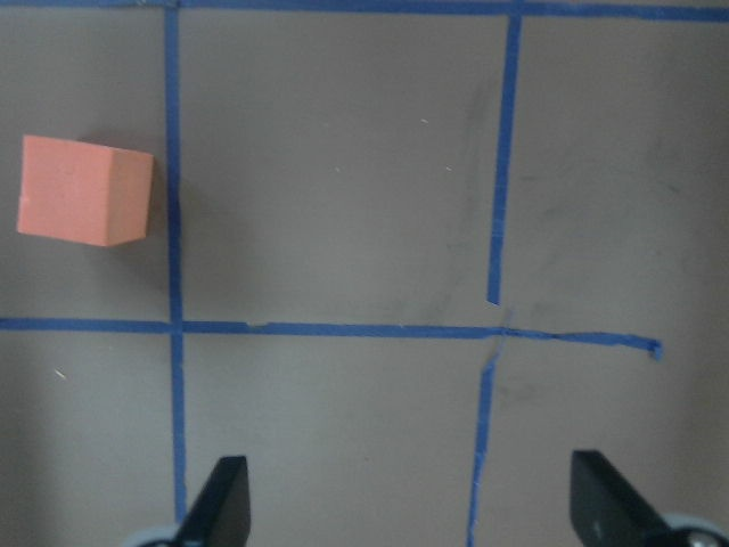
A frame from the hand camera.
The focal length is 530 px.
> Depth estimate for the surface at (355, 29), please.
It's 37.1 cm away.
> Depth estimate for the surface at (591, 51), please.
It's 37.5 cm away.
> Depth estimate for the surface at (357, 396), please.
It's 42.1 cm away.
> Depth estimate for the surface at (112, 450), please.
It's 42.9 cm away.
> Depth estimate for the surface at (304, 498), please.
It's 43.7 cm away.
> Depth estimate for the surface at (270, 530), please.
It's 44.2 cm away.
